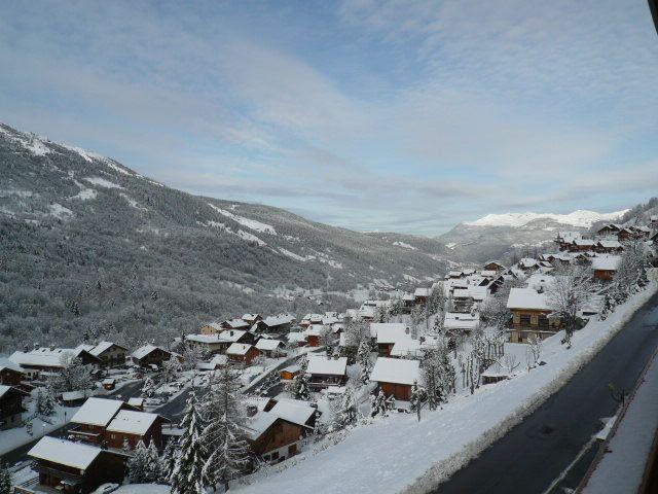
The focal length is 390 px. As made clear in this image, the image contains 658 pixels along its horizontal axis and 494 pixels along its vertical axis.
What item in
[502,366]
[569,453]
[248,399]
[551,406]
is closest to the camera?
[569,453]

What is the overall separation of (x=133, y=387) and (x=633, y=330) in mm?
80305

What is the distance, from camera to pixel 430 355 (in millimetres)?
55781

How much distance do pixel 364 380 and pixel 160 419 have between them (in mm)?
28524

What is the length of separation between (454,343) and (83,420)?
53.5m

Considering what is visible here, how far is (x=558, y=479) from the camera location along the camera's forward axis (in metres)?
18.7

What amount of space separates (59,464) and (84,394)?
96.2 ft

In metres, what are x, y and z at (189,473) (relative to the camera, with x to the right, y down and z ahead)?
(-10.64, 17.32, 29.45)

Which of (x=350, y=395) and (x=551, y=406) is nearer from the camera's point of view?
(x=551, y=406)

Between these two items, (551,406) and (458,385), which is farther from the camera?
(458,385)

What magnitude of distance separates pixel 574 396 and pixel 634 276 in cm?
4898

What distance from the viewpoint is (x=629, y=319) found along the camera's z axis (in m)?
45.7

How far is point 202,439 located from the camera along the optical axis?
30.3 meters

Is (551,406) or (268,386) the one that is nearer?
(551,406)

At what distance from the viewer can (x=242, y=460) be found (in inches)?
1278

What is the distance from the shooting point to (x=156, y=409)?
6153cm

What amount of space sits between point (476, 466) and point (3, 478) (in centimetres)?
3870

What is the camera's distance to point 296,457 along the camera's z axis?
131 feet

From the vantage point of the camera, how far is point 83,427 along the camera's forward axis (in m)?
50.3

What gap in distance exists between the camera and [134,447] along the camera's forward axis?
155 ft

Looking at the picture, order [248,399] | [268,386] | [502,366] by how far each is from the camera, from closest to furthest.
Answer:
[502,366]
[248,399]
[268,386]

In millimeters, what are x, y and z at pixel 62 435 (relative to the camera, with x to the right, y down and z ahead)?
(-36768, 26000, 53125)

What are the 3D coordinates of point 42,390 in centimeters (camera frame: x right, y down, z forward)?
(-4538, 2273, 6109)
